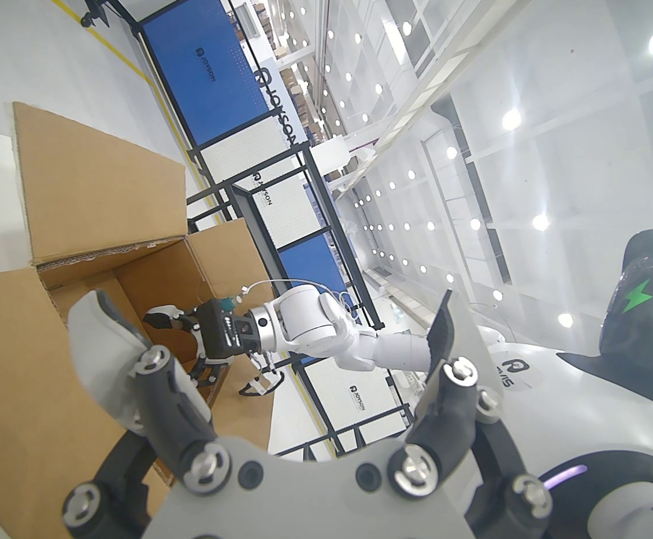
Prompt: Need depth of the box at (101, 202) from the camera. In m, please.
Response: 0.27

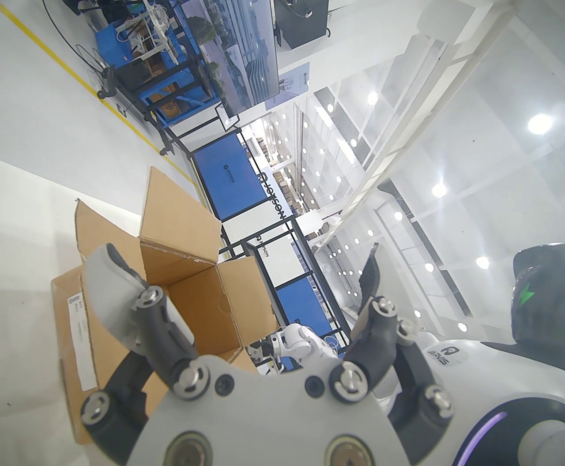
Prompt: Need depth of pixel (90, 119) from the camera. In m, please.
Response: 1.60

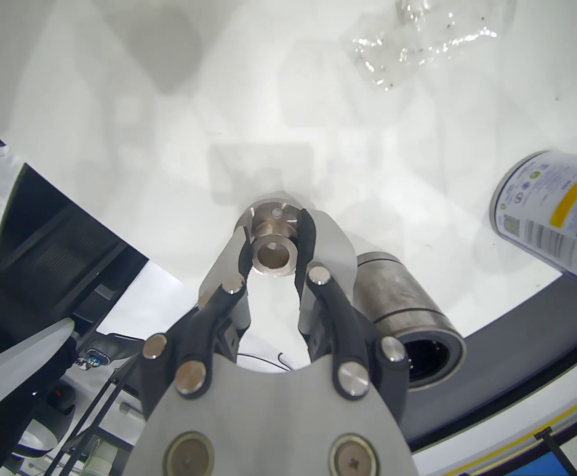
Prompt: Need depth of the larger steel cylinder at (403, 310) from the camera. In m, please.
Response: 0.10

